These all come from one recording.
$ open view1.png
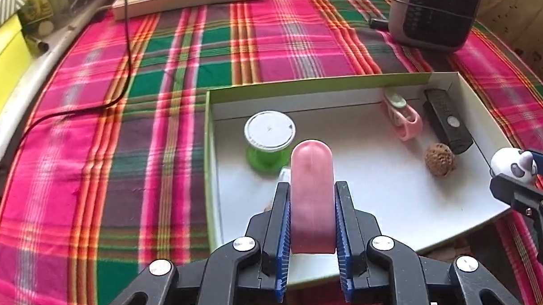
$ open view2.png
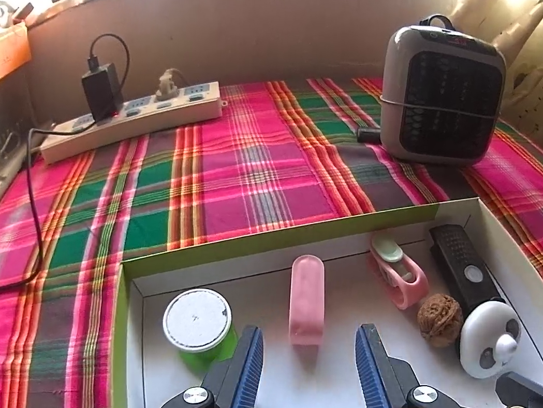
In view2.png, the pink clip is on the right.
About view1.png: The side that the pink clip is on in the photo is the right.
